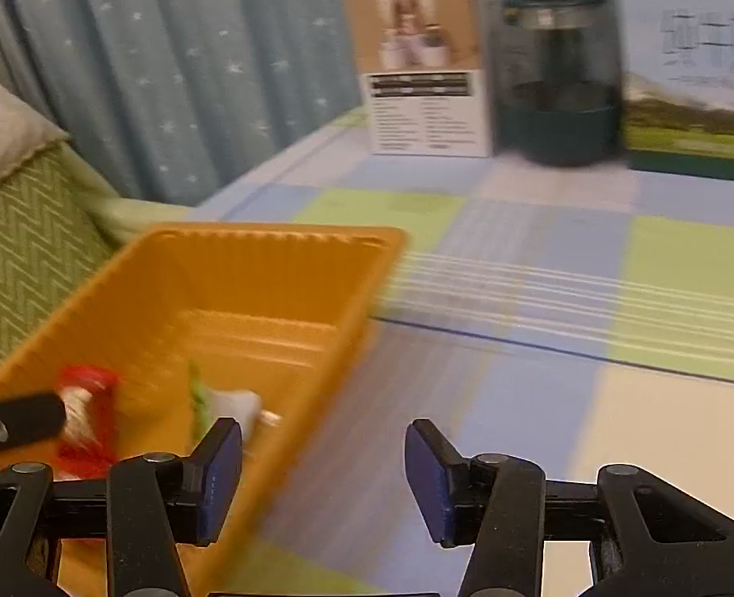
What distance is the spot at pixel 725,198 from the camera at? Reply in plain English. About 43.7cm.
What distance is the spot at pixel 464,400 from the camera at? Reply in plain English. About 32.5cm.
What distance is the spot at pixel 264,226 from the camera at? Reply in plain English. About 39.9cm.
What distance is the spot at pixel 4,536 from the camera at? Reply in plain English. About 6.2cm.
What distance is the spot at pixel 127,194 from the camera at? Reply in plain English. About 131.1cm.
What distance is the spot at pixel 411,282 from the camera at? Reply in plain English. About 42.6cm.
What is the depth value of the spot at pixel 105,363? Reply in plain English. 37.8cm, roughly.
